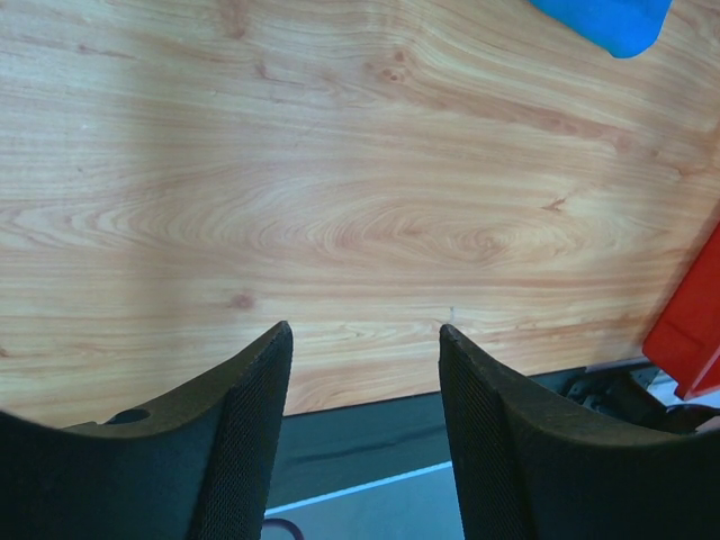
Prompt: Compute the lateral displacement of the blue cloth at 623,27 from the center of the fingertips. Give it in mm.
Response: 160 millimeters right

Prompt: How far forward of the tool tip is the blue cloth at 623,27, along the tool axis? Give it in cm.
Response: About 21.3 centimeters

